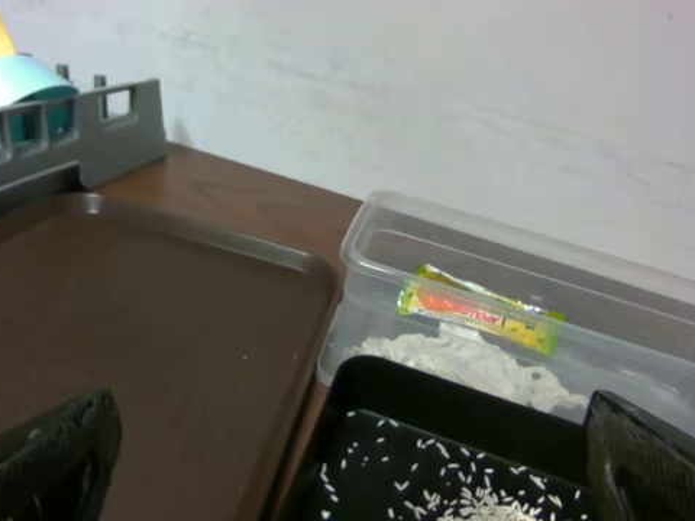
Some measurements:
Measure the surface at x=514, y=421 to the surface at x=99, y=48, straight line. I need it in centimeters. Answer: 69.1
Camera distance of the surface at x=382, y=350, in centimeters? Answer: 33.8
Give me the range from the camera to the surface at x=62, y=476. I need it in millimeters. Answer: 81
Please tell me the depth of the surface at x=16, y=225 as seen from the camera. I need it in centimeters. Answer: 40.5
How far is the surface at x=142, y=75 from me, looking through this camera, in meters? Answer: 0.642
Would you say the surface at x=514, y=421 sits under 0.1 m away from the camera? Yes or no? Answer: no
